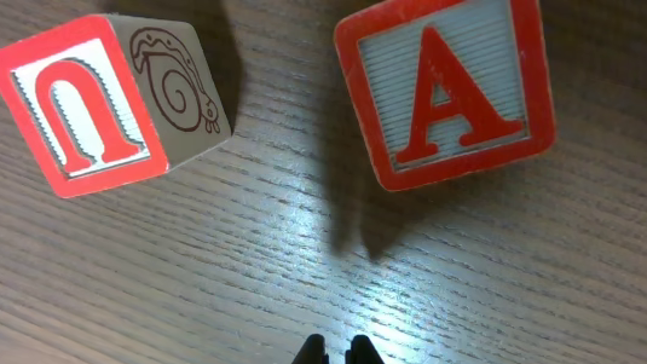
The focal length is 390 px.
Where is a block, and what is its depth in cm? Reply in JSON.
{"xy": [107, 86], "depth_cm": 7.4}
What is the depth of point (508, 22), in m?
0.057
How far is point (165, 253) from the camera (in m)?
0.125
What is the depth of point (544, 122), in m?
0.062
